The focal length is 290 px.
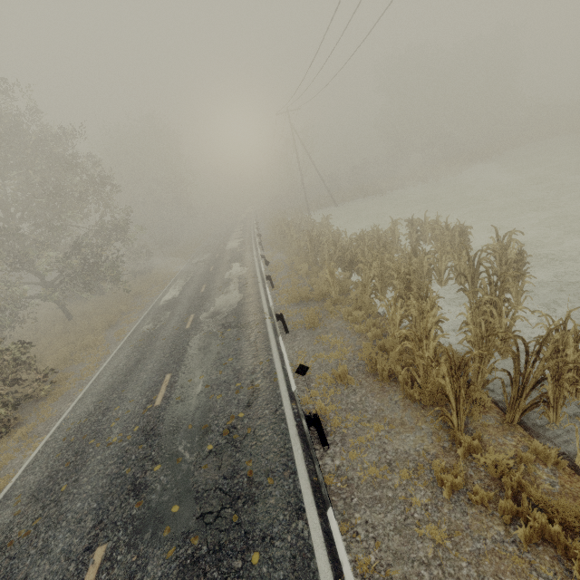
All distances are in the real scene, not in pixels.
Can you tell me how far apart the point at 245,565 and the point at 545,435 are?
5374mm

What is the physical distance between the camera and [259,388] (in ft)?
25.6

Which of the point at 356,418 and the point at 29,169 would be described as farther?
the point at 29,169

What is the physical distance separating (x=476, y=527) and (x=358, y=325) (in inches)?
221

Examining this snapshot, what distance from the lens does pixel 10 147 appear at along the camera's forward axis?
53.9 feet

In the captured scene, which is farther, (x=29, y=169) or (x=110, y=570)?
(x=29, y=169)

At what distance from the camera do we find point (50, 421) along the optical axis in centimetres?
977

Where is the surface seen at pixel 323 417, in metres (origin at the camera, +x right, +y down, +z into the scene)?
(0.74, 2.86, 6.52)

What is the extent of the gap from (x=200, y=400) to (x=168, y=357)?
3689 millimetres

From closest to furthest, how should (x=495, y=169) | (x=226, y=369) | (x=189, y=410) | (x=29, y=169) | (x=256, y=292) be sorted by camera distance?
(x=189, y=410)
(x=226, y=369)
(x=256, y=292)
(x=29, y=169)
(x=495, y=169)

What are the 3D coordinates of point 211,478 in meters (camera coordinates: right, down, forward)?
(-1.52, 3.66, 5.64)

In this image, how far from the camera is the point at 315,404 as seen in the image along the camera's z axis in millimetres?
6898

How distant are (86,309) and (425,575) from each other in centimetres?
2616

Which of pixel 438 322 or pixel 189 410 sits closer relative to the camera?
pixel 189 410

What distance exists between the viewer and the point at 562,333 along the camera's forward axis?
5.37 meters

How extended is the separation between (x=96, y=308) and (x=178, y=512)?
69.5ft

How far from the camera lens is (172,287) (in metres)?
21.5

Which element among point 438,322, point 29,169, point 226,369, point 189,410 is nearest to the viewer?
point 189,410

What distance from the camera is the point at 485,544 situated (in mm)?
3805

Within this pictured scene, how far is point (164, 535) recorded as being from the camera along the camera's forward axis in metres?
4.85

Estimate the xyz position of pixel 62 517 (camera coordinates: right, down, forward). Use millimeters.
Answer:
(-4550, 4550, 5789)

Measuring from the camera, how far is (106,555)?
15.9 ft
